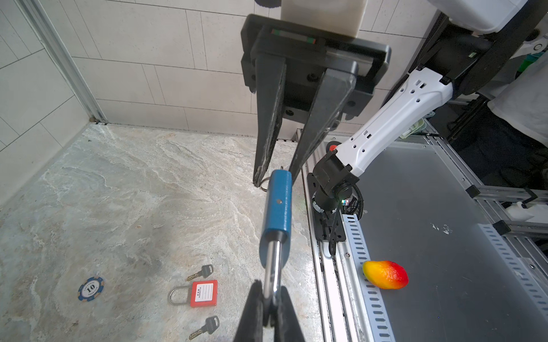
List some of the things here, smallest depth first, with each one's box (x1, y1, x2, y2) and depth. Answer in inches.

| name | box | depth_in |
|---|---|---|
| metal key | [189, 316, 220, 340] | 13.5 |
| red padlock | [169, 280, 217, 308] | 14.0 |
| blue poker chip | [78, 277, 104, 302] | 14.2 |
| red yellow mango | [363, 261, 409, 289] | 14.9 |
| metal key | [186, 264, 214, 281] | 15.6 |

